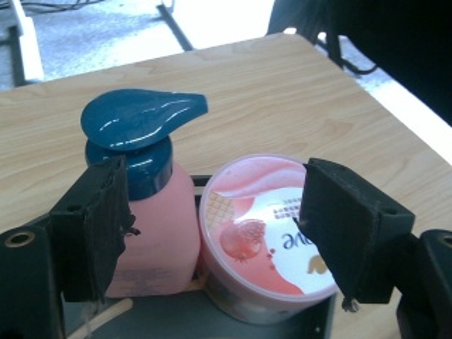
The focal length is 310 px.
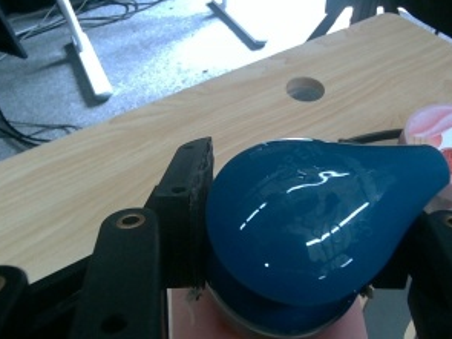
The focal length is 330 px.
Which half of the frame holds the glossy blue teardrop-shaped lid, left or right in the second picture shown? right
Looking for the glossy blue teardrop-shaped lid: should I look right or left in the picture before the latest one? left
